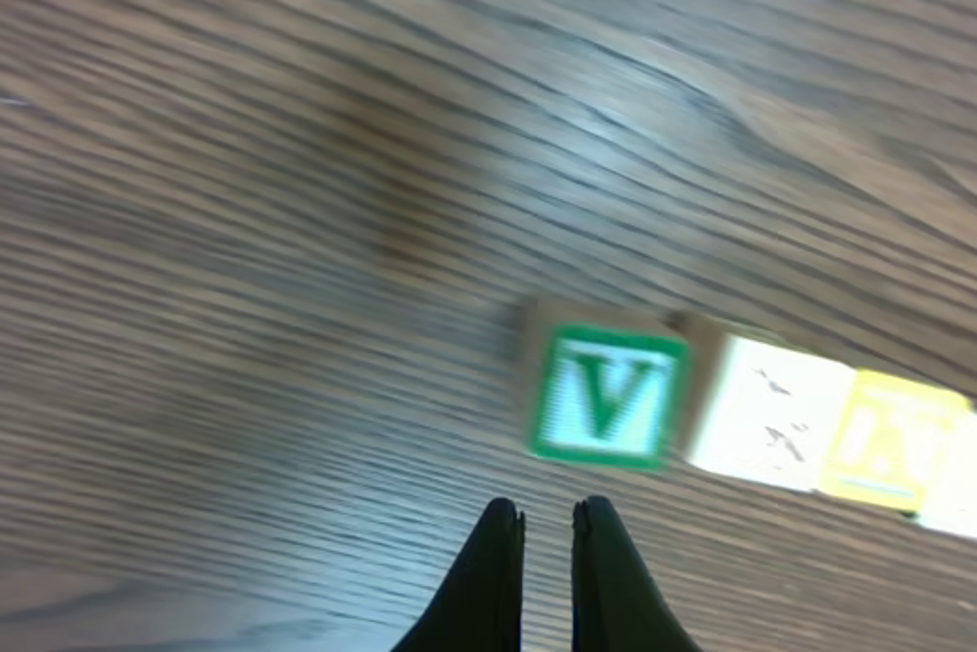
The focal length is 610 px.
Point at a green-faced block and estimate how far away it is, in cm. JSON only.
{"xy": [609, 376], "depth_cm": 12.4}
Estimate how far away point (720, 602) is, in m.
0.17
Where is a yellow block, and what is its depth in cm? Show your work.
Location: (902, 418)
Edge pixels: (873, 502), (917, 384)
Size in the image = sqrt((917 - 873)**2 + (502 - 384)**2) = 126 px
Real size ~ 2.9 cm
Depth = focal length * real size / size in the image = 610 * 2.9 / 126 = 14.0 cm
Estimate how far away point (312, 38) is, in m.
0.13
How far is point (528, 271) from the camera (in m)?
0.15
